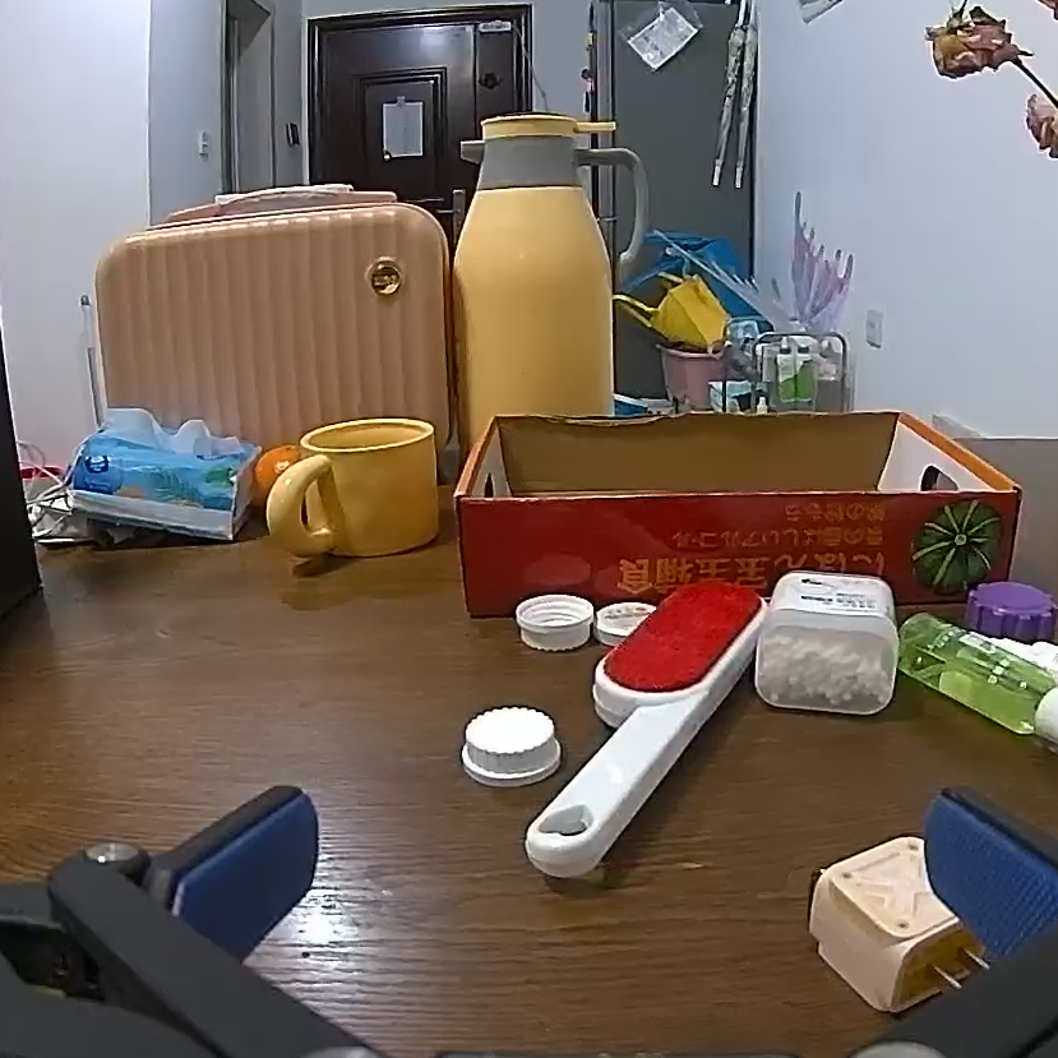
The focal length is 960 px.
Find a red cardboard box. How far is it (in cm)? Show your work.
Position in the image: (588, 507)
Edges: (458, 517), (1018, 503)
Span in the image = √((1018 - 458)² + (517 - 503)²) = 560 px
Actual span ≈ 32.3 cm
Depth = focal length × actual span / span in the image = 960 × 32.3 / 560 = 55.4 cm
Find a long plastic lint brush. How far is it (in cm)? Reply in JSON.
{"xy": [666, 679], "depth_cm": 40.8}
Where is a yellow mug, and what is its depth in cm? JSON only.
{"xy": [369, 472], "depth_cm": 61.6}
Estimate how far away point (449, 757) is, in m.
0.40
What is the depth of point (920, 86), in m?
1.77
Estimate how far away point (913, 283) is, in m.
1.95
